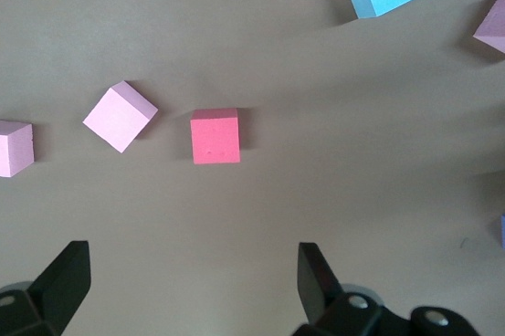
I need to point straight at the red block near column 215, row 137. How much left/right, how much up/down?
Right by 10 mm; up by 27 mm.

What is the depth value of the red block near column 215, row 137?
449 mm.

